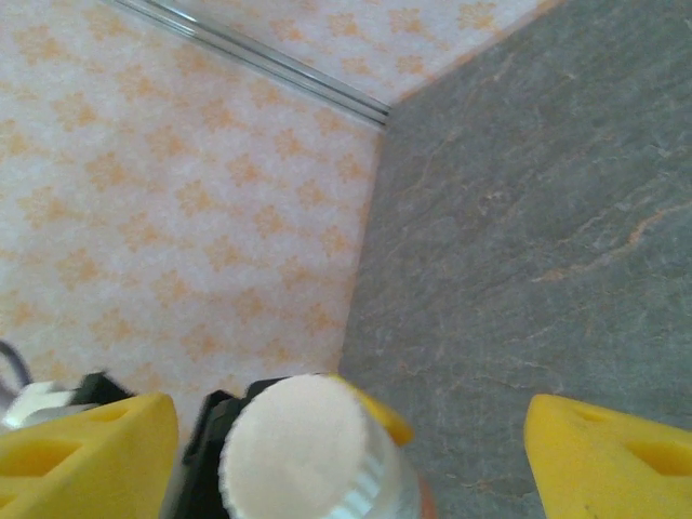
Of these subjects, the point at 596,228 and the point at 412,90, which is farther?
the point at 412,90

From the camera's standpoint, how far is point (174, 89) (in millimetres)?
655

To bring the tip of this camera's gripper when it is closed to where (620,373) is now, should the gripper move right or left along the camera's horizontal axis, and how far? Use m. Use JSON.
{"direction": "right", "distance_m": 0.204}

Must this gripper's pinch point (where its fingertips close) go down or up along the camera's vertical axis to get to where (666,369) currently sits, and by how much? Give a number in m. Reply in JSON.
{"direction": "down", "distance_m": 0.044}

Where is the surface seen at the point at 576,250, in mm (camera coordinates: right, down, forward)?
(202, -5, 374)

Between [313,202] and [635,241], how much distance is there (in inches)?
20.57

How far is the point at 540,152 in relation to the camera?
0.439 metres

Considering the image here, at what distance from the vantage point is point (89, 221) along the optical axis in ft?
1.946

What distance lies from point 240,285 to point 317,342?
169 millimetres

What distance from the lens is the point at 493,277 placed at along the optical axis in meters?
0.453

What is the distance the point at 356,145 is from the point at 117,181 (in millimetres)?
413

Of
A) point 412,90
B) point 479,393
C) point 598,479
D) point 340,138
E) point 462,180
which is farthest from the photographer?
point 340,138

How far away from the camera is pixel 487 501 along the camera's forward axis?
0.389m

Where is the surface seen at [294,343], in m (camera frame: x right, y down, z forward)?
(-0.096, 0.150, 0.727)

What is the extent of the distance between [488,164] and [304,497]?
1.545 feet

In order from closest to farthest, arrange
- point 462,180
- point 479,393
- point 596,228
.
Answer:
1. point 596,228
2. point 479,393
3. point 462,180

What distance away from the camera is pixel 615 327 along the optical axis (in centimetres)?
32.8

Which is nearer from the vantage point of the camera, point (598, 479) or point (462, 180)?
point (598, 479)

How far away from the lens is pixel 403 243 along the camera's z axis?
620 mm

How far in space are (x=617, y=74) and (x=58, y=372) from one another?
0.740m

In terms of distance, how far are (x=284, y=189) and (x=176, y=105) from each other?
0.698ft

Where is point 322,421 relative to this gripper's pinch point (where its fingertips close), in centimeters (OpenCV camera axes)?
(-0.8, 0.9, 2.0)

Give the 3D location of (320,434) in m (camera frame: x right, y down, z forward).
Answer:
(-0.008, 0.047, 0.111)

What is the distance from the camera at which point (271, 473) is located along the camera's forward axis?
0.107 meters

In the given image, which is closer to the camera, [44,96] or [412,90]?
[44,96]

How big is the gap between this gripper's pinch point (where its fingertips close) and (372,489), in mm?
27

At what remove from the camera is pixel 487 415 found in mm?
415
